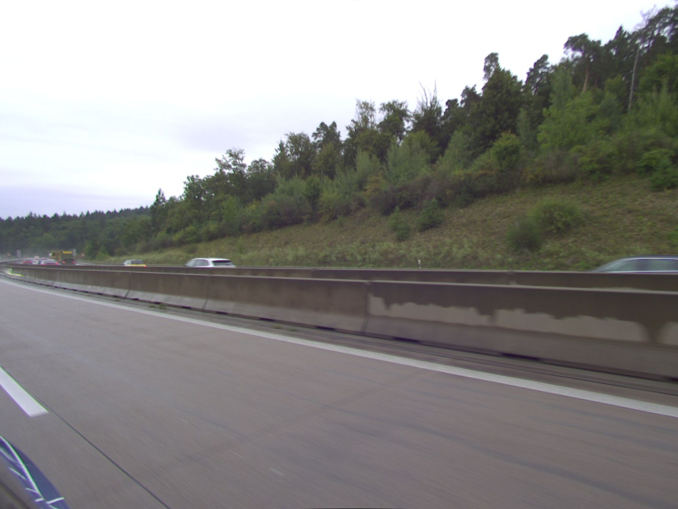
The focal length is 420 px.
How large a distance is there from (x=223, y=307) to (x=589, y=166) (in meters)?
31.4

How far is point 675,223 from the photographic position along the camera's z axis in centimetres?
2474

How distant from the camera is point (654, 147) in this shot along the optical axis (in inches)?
1171

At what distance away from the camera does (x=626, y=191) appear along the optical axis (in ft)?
96.7

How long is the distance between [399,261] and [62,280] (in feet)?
77.4

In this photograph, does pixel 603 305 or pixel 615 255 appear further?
pixel 615 255

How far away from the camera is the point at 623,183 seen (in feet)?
99.5

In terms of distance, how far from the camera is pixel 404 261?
35429 mm

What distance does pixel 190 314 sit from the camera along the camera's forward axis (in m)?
12.1

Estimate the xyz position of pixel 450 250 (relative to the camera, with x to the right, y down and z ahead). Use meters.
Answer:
(8.95, -0.31, 33.58)

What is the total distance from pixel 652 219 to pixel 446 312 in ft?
86.4

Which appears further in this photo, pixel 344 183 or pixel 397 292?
pixel 344 183

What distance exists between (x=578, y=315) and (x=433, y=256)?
28497 millimetres

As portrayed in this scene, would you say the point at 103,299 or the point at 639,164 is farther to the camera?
the point at 639,164

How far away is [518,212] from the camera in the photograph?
33.6 metres

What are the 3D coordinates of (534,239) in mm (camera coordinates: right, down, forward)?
(13378, -985, 28454)

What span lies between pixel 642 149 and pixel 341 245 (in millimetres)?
26934

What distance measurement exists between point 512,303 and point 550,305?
0.55 meters

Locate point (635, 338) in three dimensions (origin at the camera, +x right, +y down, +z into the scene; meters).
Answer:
(3.68, 1.01, 5.11)

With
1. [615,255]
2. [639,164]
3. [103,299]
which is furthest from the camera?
[639,164]

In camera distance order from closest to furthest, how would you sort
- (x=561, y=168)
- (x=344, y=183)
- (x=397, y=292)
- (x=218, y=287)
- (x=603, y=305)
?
1. (x=603, y=305)
2. (x=397, y=292)
3. (x=218, y=287)
4. (x=561, y=168)
5. (x=344, y=183)

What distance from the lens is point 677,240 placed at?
77.5ft

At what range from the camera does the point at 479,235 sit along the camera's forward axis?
109 ft
